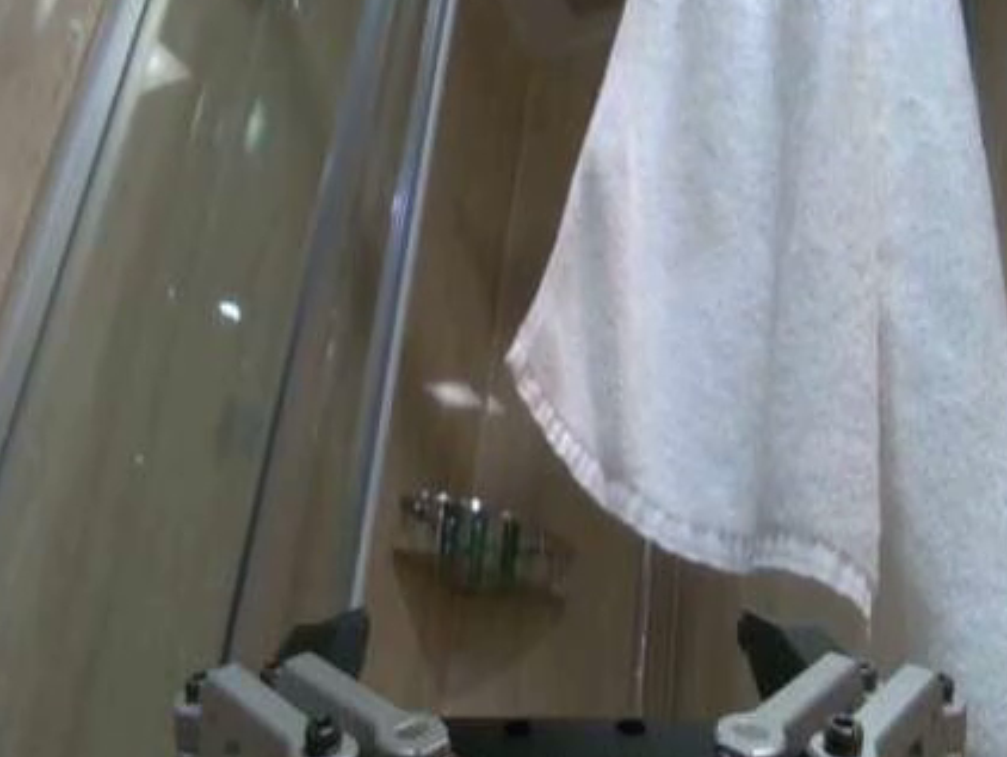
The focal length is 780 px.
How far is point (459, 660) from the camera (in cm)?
149.0
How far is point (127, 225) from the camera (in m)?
0.850
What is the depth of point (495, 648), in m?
1.454
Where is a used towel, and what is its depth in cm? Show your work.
Location: (802, 376)
Edges: (518, 391), (1004, 320)
Span in pixels = √((1004 - 518)² + (391 - 320)²) = 491 px
Physical span ≈ 27.1 cm
Depth = focal length × physical span / span in pixels = 780 × 27.1 / 491 = 43.1 cm
